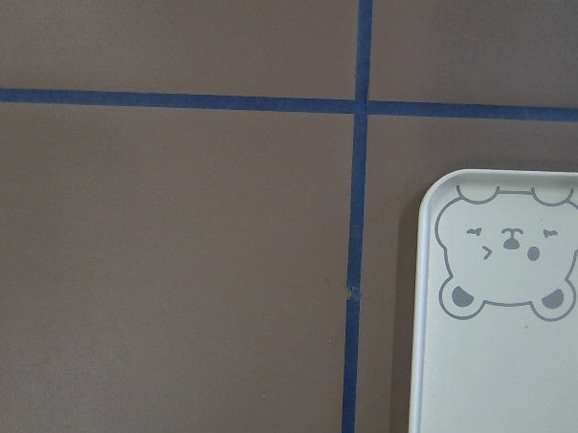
Guess how far the surface at (435, 224) is from the lens. I need it in cm.
32.2 centimeters
Please compute the straight-line distance between the surface at (562, 211) and the surface at (520, 368). I need it in cm.
12.0 centimeters
What's the length of the vector from the surface at (316, 206) to the surface at (84, 289)? I need it in cm.
18.0 centimeters
What depth does the camera see the surface at (60, 357) at? I need it in cm.
33.2 centimeters
Estimate the real-world distance between the surface at (435, 224) and the surface at (411, 137). I need it in cm.
6.6 centimeters
distance camera the surface at (562, 211)
I need it in cm.
32.2 centimeters
What's the depth to the surface at (411, 137)? I need it in cm.
32.1 centimeters
The surface at (520, 368) closer than 58 centimeters to the lens?
yes
